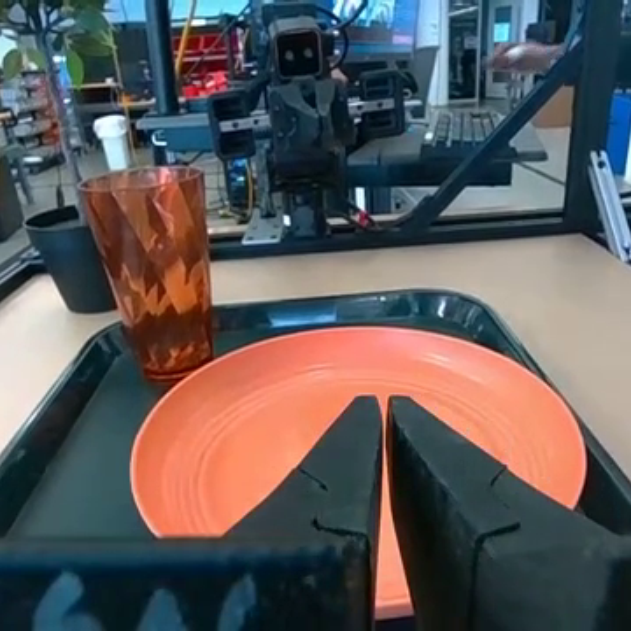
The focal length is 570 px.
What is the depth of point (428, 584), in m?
0.075
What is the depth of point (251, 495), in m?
0.322
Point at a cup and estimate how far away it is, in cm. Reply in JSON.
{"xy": [144, 202], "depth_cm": 40.7}
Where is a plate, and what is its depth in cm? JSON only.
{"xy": [239, 421], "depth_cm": 38.0}
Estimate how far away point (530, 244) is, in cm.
73.1
